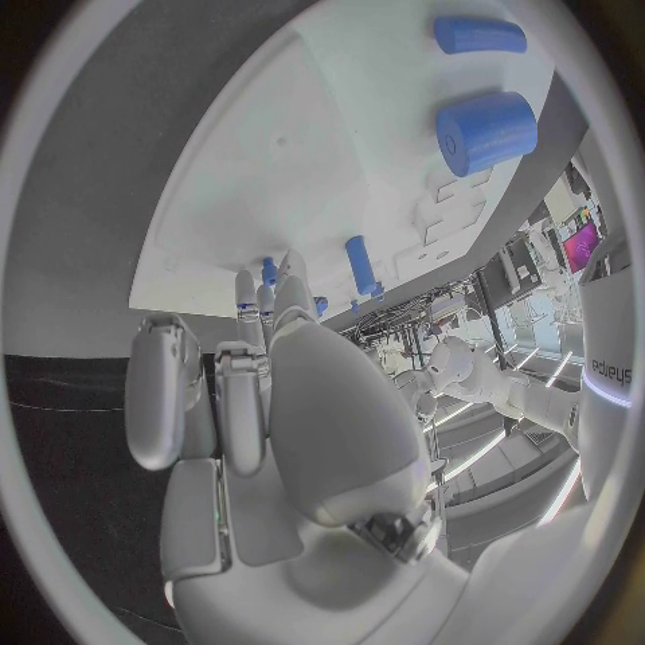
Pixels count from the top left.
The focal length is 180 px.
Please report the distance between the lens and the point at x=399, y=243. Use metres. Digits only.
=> 0.191
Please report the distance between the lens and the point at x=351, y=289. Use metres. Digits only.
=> 0.297
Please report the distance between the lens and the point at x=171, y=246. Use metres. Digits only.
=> 0.096
